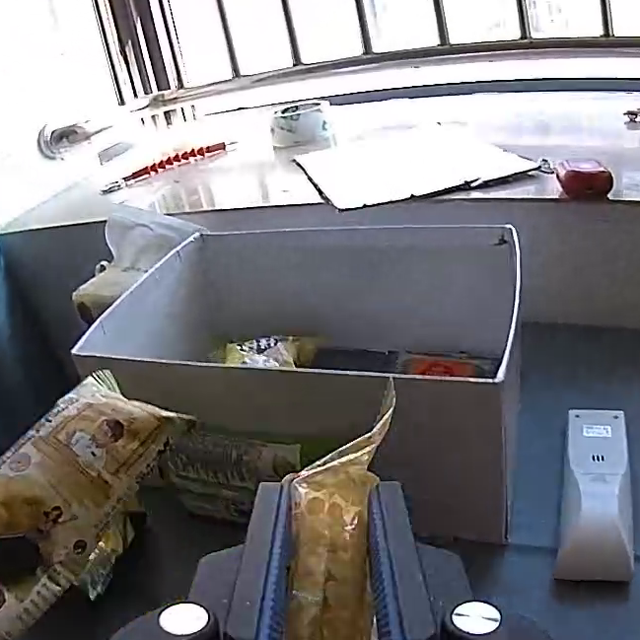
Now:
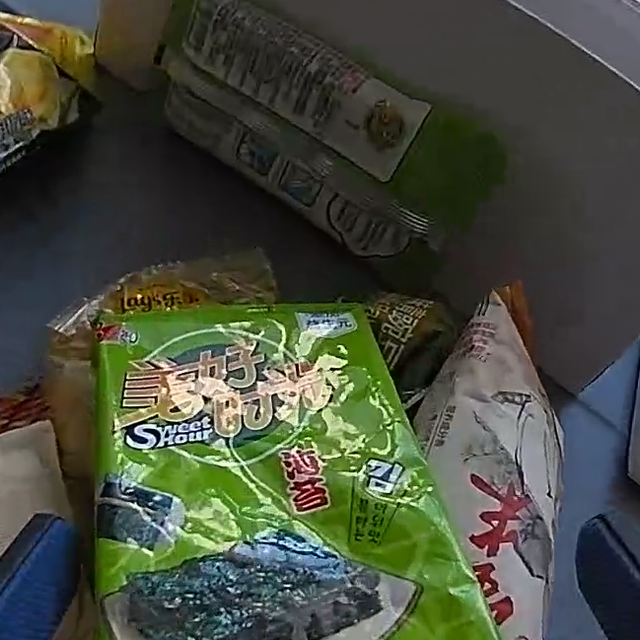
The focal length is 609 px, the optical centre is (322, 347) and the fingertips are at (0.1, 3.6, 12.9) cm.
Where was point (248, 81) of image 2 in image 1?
[210, 474]
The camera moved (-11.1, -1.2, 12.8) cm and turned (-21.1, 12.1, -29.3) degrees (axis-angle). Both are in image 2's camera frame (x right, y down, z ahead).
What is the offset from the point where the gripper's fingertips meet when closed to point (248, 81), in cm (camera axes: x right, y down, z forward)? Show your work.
In image 1: (210, 474)
Lens distortion: large, but it mostly cancels out here
Corrected for the turn = (210, 474) rotated by (21.1, -12.1, 29.3) degrees = (78, 145)
Disparity in x = 78 − 248 = -170 px
Pixels from centre = 78 − 322 = -244 px
Depth = (focal length × move right − pixels from centre × move ahead) ÷ disparity = (609 × (-11.1) − (-244) × 12.8) ÷ (-170) = (-6759.9 − (-3123.2)) ÷ (-170) = -3636.7 ÷ (-170) = 21.4 cm
Right of the camera ≈ -2.8 cm
Down from the camera ≈ -10.1 cm
Offset = (right, down, depth) − fingertips = (-2.8, -10.1, 21.4) − (0.1, 3.6, 12.9) = (-2.9, -13.7, 8.5) cm
Between the fingers? no
